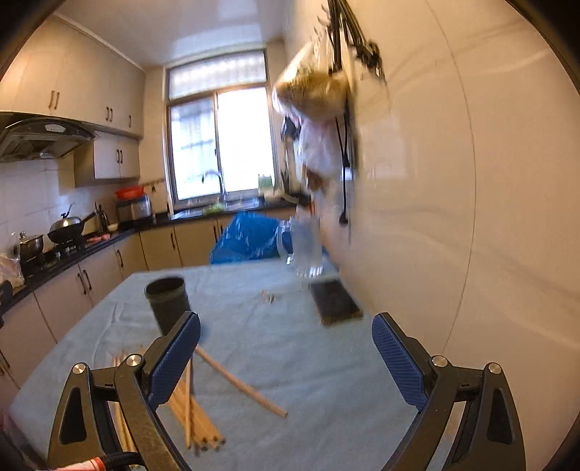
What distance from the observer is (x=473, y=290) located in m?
0.24

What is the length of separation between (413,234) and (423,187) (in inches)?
4.03

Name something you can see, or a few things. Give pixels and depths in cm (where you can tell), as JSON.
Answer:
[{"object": "dark perforated utensil holder", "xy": [167, 302], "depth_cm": 33.0}, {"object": "clear glass jug", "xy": [305, 250]}, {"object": "blue bag", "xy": [249, 235], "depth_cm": 98.1}, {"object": "black phone", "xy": [335, 299], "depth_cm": 44.7}]

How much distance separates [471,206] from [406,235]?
19.9cm

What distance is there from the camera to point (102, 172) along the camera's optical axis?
1299 mm

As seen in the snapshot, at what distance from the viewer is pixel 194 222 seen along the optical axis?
62.67 inches

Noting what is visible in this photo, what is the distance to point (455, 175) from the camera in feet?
0.82

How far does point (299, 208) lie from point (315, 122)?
741 millimetres

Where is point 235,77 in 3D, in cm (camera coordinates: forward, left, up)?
(184.7, 55.2, 189.1)

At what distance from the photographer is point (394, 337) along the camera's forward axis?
0.08 meters

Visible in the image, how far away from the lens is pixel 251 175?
84.47 inches

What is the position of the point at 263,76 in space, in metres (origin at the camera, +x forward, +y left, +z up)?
(1.861, 0.248, 1.884)

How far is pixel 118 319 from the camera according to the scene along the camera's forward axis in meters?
0.41

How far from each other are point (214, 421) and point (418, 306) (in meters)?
0.41

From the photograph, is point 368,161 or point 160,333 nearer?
point 160,333

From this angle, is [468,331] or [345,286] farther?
[345,286]

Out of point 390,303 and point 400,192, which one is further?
point 390,303

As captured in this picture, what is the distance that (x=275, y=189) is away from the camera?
2141 mm
